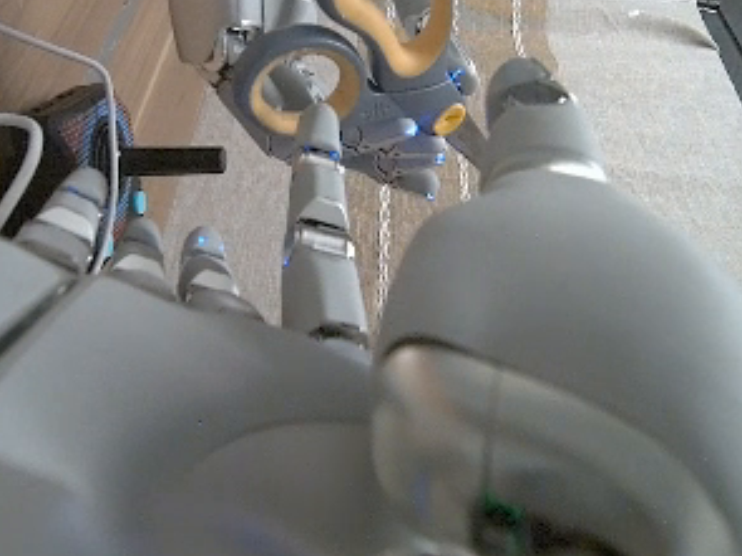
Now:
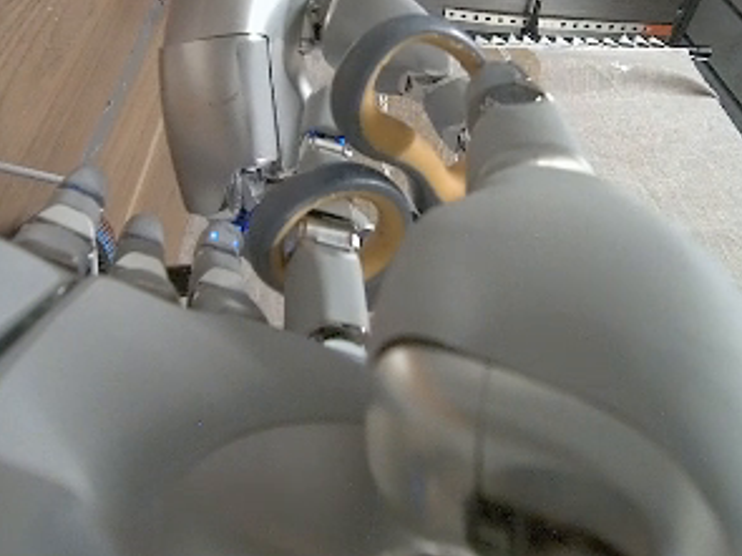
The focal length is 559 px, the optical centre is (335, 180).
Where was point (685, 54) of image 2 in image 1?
[693, 4]
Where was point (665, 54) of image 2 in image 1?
[673, 3]
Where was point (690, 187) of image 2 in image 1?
[676, 133]
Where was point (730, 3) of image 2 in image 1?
out of view
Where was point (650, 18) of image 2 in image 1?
out of view
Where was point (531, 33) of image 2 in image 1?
out of view
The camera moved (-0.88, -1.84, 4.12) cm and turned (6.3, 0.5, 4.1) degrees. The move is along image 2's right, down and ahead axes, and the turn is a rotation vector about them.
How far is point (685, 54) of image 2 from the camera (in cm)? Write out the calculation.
Match in image 1: (693, 4)
Lens distortion: small, but non-square pixels can throw off triangulation
Depth by eye ≈ 102.1 cm
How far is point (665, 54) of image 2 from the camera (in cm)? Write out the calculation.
Match in image 1: (673, 3)
Lens distortion: small, but non-square pixels can throw off triangulation
Depth by eye ≈ 102.0 cm
